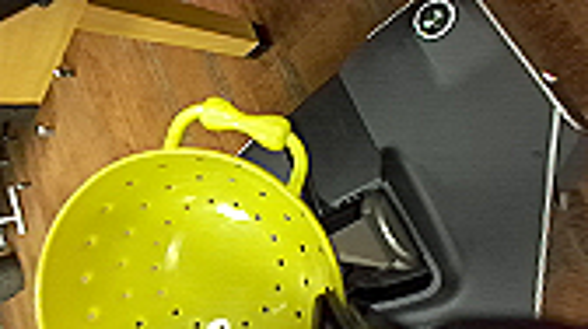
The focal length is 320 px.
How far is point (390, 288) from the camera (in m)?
0.522
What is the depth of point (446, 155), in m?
0.457
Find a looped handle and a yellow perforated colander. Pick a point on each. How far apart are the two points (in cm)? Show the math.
Looped handle: pixel (211, 120), depth ~ 16.0 cm
Yellow perforated colander: pixel (187, 246), depth ~ 14.9 cm
Difference in the image plane ~ 6.2 cm
Depth difference = 16.0 - 14.9 = 1.1 cm
Distance = sqrt(difference in the image plane**2 + depth difference**2) = sqrt(6.2**2 + 1.1**2) = 6.3 cm
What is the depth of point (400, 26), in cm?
49.3
